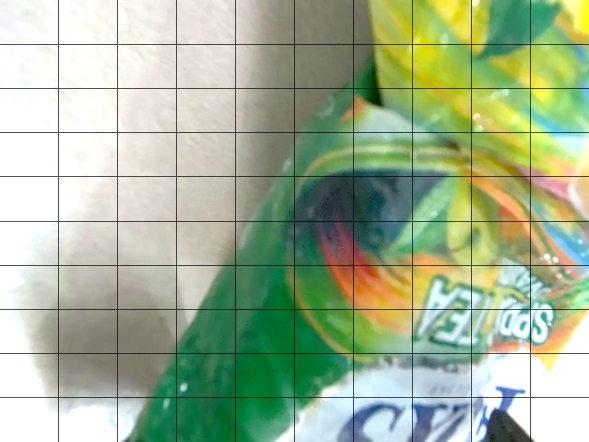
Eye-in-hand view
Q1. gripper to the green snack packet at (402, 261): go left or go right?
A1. Easy: right.

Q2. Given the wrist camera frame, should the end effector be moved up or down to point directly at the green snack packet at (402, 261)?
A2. Up, in the image.

